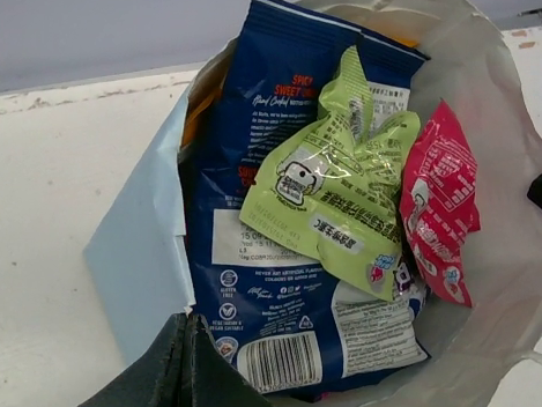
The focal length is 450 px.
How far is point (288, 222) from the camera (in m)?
0.20
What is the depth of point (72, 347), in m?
0.38
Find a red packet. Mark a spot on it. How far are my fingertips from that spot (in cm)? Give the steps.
Where the fingertips would meet: pixel (189, 319), depth ~ 14.8 cm
Red packet: pixel (439, 212), depth ~ 22.9 cm
Forward = object depth - fingertip depth = 22.9 - 14.8 = 8.1 cm
Right of the fingertips ~ 12.3 cm
Down from the fingertips ~ -4.1 cm
Straight-line distance = sqrt(forward**2 + right**2 + down**2) = sqrt(8.1**2 + 12.3**2 + (-4.1)**2) = 15.3 cm
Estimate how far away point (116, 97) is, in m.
0.45
